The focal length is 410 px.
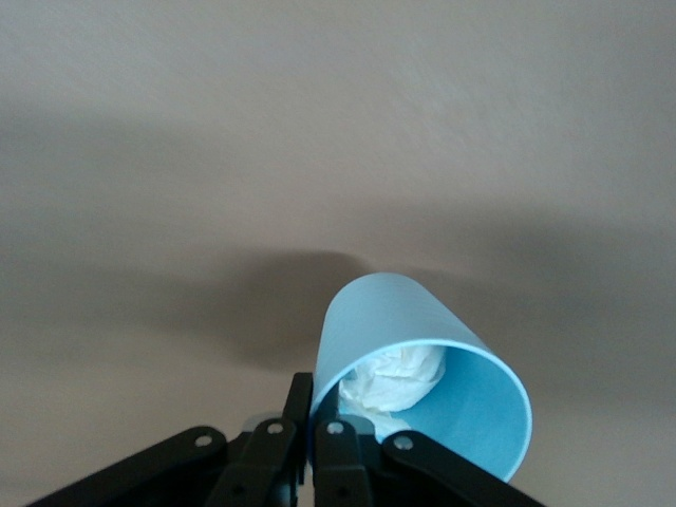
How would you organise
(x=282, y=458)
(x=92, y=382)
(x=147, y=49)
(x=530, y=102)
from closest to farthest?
1. (x=282, y=458)
2. (x=147, y=49)
3. (x=530, y=102)
4. (x=92, y=382)

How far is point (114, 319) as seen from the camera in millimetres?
239

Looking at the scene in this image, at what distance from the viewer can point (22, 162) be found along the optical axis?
0.685 feet

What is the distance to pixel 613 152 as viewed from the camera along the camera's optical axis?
0.780ft

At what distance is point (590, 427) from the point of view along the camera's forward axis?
300 millimetres

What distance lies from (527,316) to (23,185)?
0.302 meters

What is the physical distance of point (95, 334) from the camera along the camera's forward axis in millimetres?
241

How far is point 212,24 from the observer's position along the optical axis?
19.8 cm

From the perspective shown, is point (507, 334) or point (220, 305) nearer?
point (220, 305)

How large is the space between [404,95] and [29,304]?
0.789 ft

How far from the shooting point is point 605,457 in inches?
12.23

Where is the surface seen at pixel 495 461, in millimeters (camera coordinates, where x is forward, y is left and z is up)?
(145, -55, -72)

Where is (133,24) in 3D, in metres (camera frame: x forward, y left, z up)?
(0.195, 0.100, 0.112)

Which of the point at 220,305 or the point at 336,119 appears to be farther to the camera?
the point at 220,305

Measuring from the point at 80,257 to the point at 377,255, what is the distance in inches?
6.60

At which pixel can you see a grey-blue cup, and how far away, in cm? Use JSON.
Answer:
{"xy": [389, 312], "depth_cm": 15.6}

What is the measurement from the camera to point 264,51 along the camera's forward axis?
0.204 meters

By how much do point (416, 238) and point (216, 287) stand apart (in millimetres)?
121
